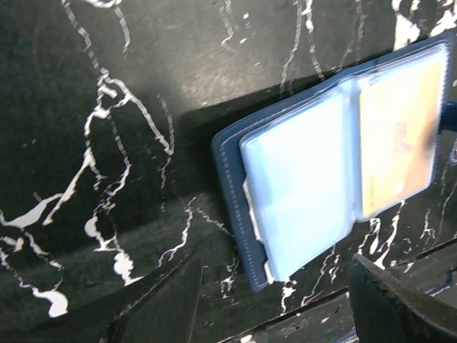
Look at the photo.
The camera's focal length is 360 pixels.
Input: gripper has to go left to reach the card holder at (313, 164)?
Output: no
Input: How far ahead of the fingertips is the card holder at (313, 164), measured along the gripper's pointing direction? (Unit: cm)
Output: about 5.5cm
